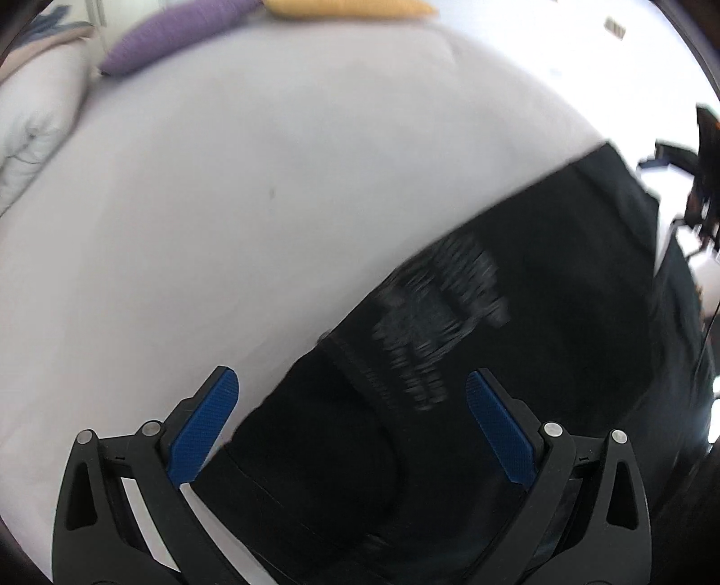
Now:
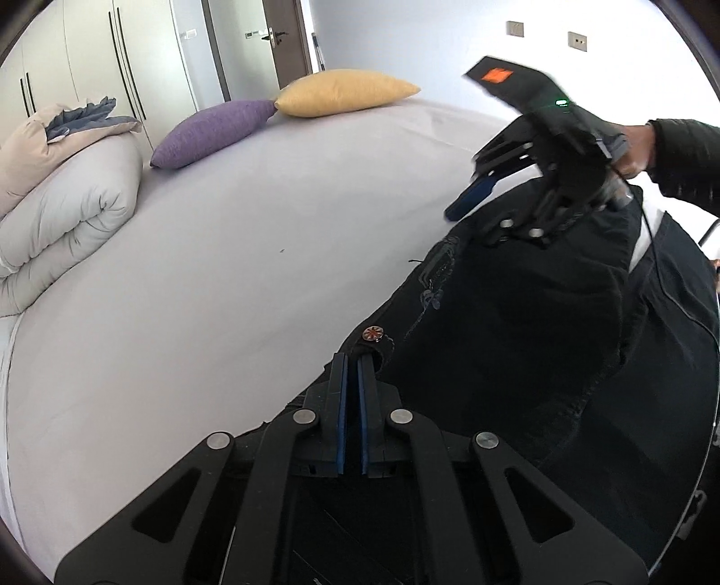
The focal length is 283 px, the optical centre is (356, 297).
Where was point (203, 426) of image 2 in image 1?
hidden
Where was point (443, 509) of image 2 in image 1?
on the gripper
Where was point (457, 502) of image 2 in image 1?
on the gripper
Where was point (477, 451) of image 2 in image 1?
on the gripper
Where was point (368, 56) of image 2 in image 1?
out of view
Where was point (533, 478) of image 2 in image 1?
on the gripper
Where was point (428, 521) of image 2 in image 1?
on the gripper
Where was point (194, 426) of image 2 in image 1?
hidden
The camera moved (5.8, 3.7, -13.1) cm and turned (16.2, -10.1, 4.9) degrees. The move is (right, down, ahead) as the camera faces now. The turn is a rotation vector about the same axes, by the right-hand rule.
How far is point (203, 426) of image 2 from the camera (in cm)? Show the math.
Same point in image 1: hidden, so can't triangulate
Depth by eye ≈ 26.2 cm
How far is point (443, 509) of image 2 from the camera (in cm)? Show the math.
Same point in image 1: it moves with the camera, so can't triangulate
Depth by eye ≈ 4.5 cm
